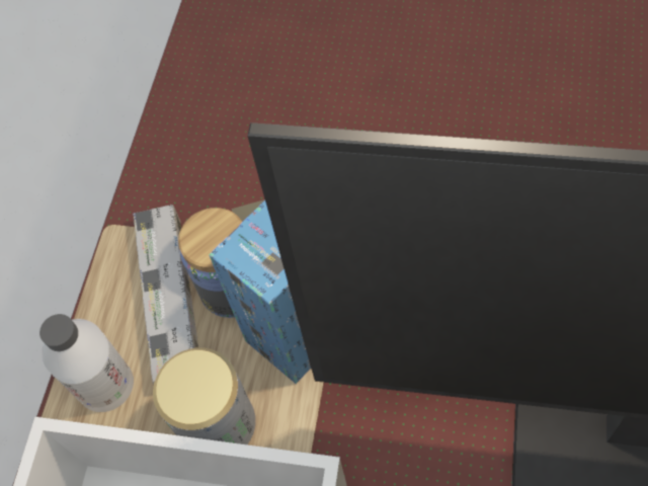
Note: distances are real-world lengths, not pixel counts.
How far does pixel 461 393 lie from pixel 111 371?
1.067 feet

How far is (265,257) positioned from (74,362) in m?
0.204

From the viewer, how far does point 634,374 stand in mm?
624

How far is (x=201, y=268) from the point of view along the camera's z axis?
807 millimetres

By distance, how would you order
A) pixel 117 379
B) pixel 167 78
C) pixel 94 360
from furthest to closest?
pixel 167 78 > pixel 117 379 > pixel 94 360

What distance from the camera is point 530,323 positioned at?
0.575 meters

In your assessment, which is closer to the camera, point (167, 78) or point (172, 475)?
point (172, 475)

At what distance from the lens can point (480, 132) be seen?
3.243ft

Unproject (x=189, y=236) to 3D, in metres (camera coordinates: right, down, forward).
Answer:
(-0.125, -0.006, 0.816)

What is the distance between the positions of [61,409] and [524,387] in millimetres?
460

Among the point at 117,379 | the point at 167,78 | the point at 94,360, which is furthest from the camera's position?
the point at 167,78

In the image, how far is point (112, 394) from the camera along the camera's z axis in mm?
839

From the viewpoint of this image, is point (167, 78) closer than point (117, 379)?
No

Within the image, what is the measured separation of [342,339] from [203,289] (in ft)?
0.779

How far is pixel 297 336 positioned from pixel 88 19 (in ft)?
5.723

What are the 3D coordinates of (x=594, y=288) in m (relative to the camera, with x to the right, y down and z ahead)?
(0.160, 0.027, 0.518)

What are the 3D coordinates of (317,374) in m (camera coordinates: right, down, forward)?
(-0.005, 0.108, 0.724)

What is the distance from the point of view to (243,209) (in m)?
0.917

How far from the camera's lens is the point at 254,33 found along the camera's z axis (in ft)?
3.568

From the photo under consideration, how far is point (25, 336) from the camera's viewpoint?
1858 millimetres

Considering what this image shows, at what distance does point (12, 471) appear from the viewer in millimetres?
1719

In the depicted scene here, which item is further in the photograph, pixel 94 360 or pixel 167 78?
pixel 167 78

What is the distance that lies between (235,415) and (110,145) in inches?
56.70
